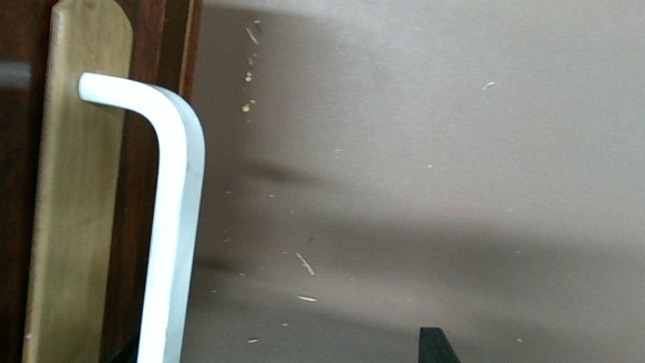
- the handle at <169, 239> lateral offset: left by 2.9 centimeters
